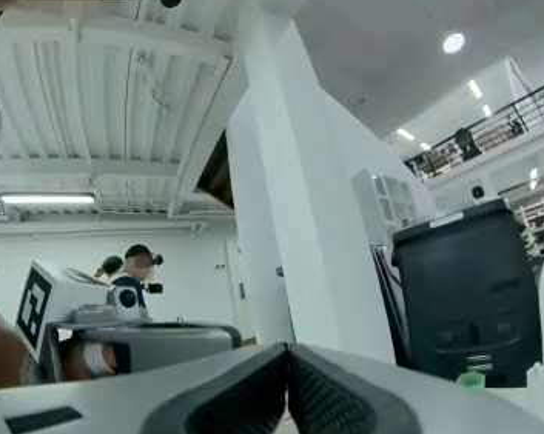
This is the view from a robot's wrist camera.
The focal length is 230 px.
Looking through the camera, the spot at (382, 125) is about 553 centimeters away.
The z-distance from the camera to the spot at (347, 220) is 74 centimeters.
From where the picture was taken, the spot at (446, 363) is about 68 centimeters away.
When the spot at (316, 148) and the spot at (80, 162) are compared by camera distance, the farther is the spot at (80, 162).
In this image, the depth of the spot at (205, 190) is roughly 311 centimeters.
